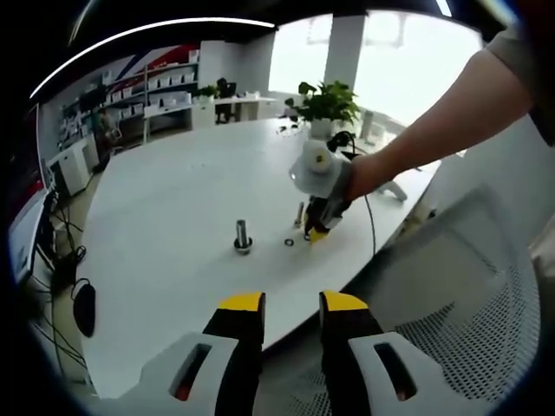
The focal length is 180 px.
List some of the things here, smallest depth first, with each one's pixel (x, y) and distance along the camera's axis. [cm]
metal bolt: [243, 243]; 31.9 cm
white desk: [177, 226]; 36.2 cm
green potted plant: [326, 105]; 85.7 cm
white cabinet: [202, 115]; 243.3 cm
green potted plant: [206, 94]; 259.3 cm
white cabinet: [266, 109]; 306.6 cm
computer monitor: [229, 89]; 307.6 cm
white desk: [252, 108]; 309.0 cm

